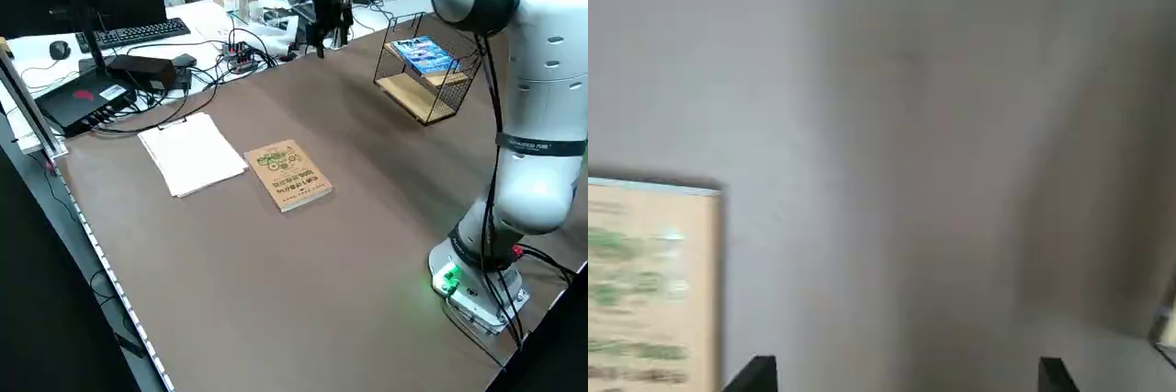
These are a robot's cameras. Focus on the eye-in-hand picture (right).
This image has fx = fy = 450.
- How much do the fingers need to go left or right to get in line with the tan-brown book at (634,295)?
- left by 0.253 meters
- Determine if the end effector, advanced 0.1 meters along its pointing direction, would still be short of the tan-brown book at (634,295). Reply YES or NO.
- YES
